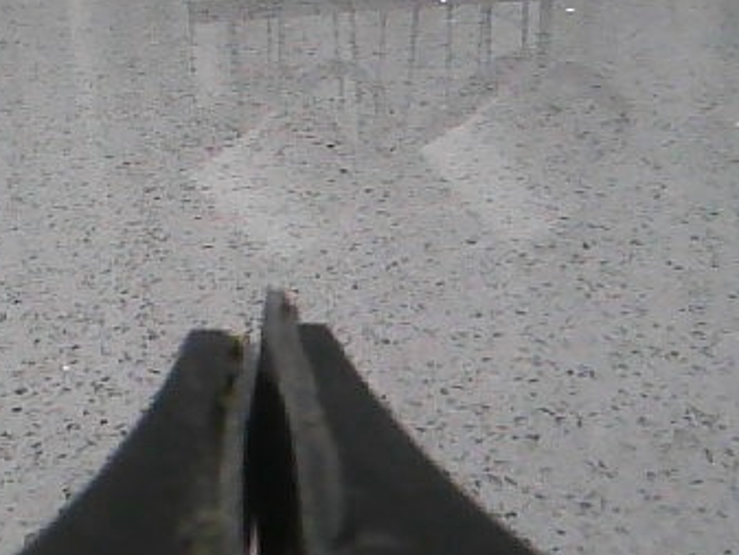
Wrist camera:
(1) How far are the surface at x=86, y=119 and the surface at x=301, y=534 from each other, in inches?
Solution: The distance is about 14.4 in.
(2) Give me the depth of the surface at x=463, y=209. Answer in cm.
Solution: The depth is 35.1 cm.
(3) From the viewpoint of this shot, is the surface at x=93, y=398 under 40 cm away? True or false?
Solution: true
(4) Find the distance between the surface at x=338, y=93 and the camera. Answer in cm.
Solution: Somewhere near 44.6 cm.
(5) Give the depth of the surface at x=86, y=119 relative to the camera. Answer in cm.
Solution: Roughly 42.3 cm from the viewpoint.
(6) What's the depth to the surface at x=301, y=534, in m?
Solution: Roughly 0.084 m from the viewpoint.
